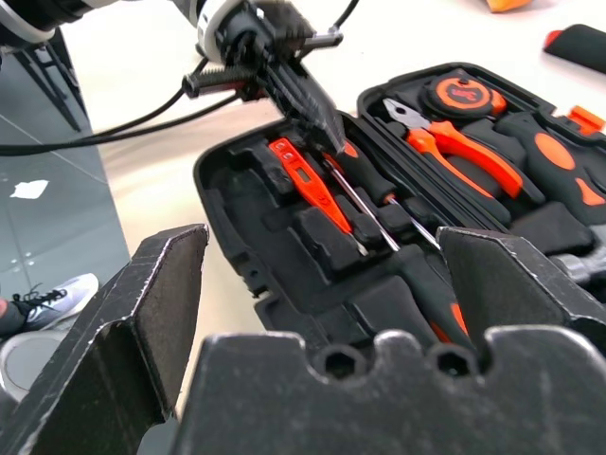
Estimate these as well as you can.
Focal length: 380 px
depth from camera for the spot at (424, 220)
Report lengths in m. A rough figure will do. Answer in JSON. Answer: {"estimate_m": 0.25}
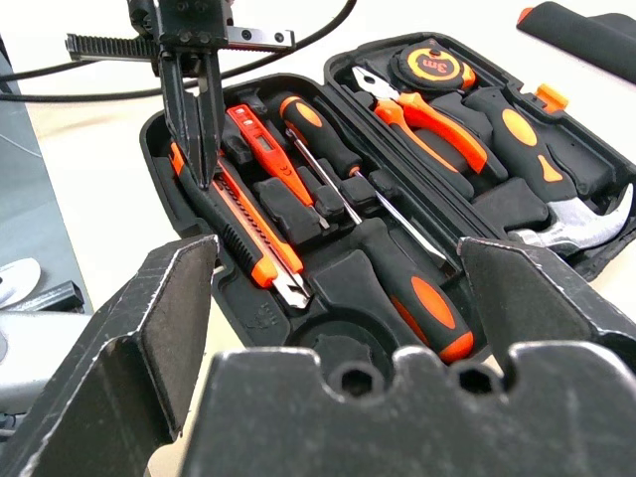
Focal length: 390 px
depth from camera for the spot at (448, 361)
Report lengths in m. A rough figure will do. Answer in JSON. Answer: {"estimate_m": 0.19}
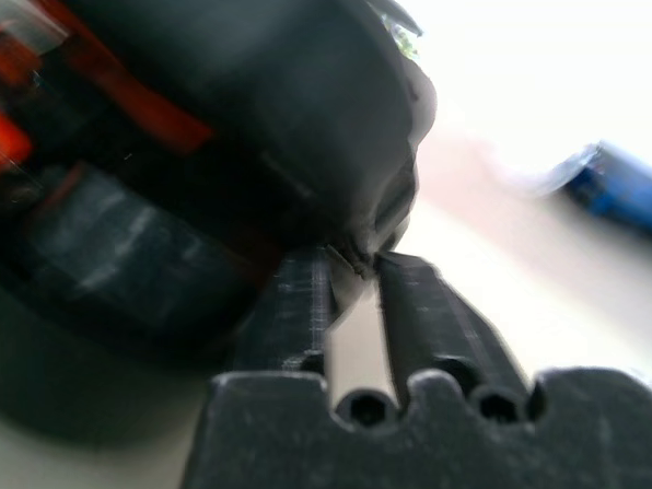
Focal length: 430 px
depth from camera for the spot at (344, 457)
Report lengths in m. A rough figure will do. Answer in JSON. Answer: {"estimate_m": 0.05}
